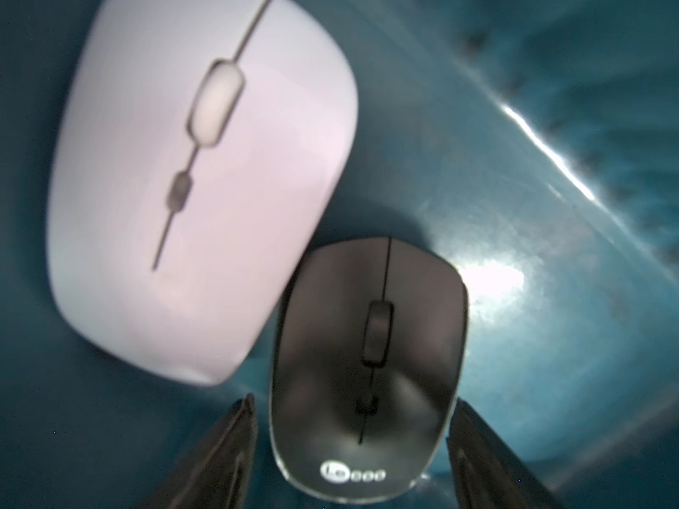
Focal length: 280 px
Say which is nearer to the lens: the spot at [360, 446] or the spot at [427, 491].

the spot at [360, 446]

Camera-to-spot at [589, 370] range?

0.110 m

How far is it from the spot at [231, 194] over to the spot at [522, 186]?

0.083 m

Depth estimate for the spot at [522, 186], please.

0.085 m

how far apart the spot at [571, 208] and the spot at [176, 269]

0.114 m

